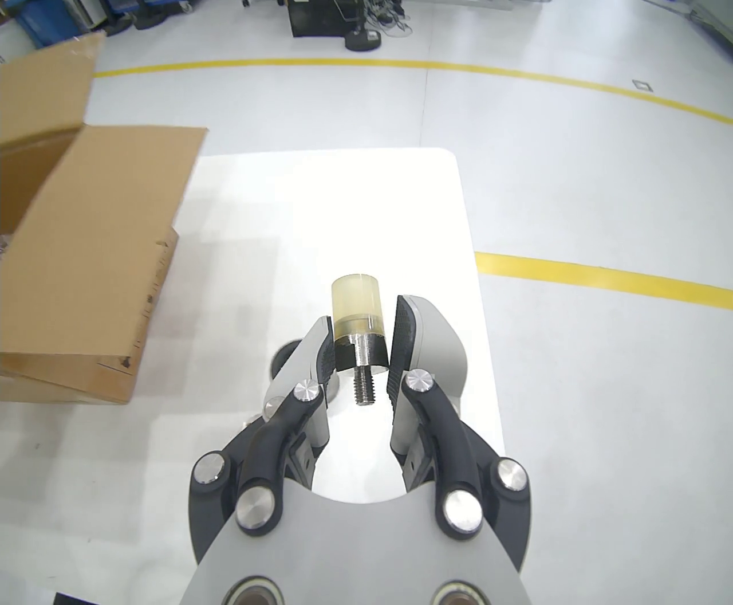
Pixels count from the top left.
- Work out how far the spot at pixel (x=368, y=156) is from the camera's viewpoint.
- about 42.0 cm
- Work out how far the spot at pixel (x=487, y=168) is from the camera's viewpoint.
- about 131.8 cm
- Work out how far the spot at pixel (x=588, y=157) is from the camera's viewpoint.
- about 134.6 cm
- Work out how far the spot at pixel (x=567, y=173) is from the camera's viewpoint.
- about 128.7 cm
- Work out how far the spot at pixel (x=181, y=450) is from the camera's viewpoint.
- about 26.1 cm
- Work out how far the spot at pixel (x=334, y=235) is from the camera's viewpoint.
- about 36.0 cm
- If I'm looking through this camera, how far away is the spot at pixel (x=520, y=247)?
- about 109.2 cm
